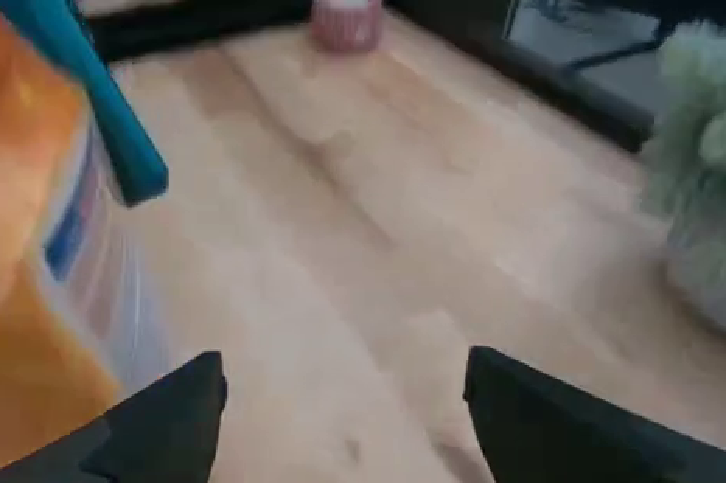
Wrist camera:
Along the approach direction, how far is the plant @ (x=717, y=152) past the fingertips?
8.6 centimeters
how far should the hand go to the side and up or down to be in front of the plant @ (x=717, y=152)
right: 13.8 centimeters, up: 3.7 centimeters
